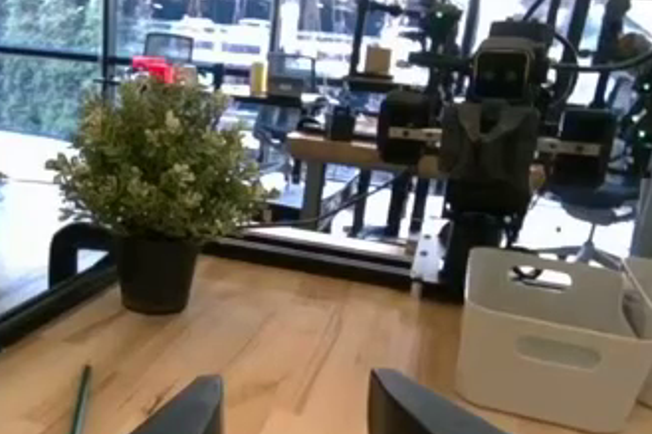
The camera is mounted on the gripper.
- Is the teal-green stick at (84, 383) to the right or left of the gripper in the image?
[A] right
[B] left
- B
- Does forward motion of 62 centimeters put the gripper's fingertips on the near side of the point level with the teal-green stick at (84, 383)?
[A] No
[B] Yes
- A
